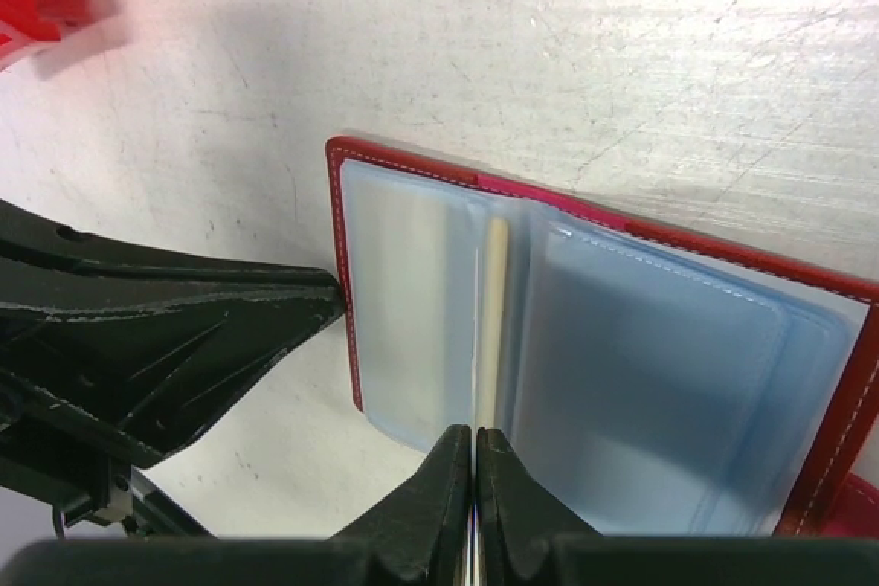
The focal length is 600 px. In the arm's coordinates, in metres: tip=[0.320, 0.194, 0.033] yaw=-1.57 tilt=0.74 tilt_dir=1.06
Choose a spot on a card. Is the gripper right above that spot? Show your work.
Card: pixel (492, 298)
Spot straight below the gripper: (548, 383)
Offset right in the picture ~ -0.018 m
Offset up in the picture ~ 0.022 m
Picture right, in the arm's axes = (cos(yaw), sin(yaw)) = (cos(-1.57), sin(-1.57)) = (0.001, -1.000)
Picture up, in the arm's axes = (-sin(yaw), cos(yaw)) = (1.000, 0.001)
Move = offset right * picture right + offset up * picture up = -0.018 * (0.001, -1.000) + 0.022 * (1.000, 0.001) = (0.022, 0.018) m
New position = tip + move = (0.320, 0.194) + (0.022, 0.018) = (0.342, 0.212) m
Length of the move = sqrt(0.022**2 + 0.018**2) = 0.028 m
Lined up (within 0.02 m)? 0.028 >= 0.02, so no
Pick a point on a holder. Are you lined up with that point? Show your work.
Holder: pixel (672, 383)
Spot straight below the gripper: (548, 383)
Offset right in the picture ~ 0.035 m
Offset up in the picture ~ 0.013 m
Picture right, in the arm's axes = (cos(yaw), sin(yaw)) = (cos(-1.57), sin(-1.57)) = (0.001, -1.000)
Picture up, in the arm's axes = (-sin(yaw), cos(yaw)) = (1.000, 0.001)
Move = offset right * picture right + offset up * picture up = 0.035 * (0.001, -1.000) + 0.013 * (1.000, 0.001) = (0.013, -0.035) m
New position = tip + move = (0.320, 0.194) + (0.013, -0.035) = (0.333, 0.159) m
Length of the move = sqrt(0.013**2 + (-0.035)**2) = 0.037 m
Lined up (within 0.02 m)? 0.037 >= 0.02, so no
